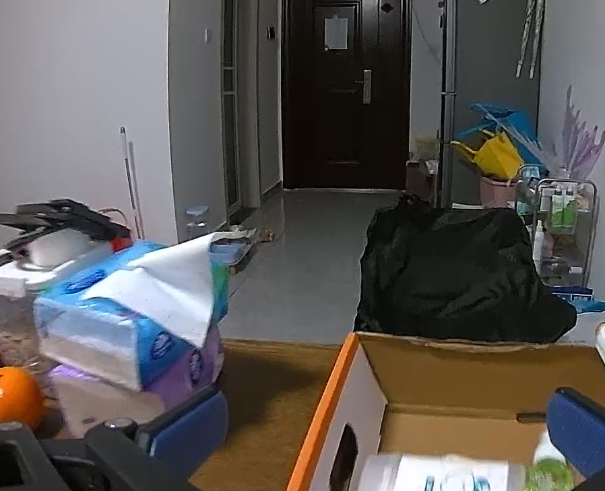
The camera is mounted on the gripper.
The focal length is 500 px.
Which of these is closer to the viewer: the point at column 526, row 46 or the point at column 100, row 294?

The point at column 100, row 294.

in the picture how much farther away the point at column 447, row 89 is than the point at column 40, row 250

2.23 m.

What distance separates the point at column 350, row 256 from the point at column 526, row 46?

1.59 m.

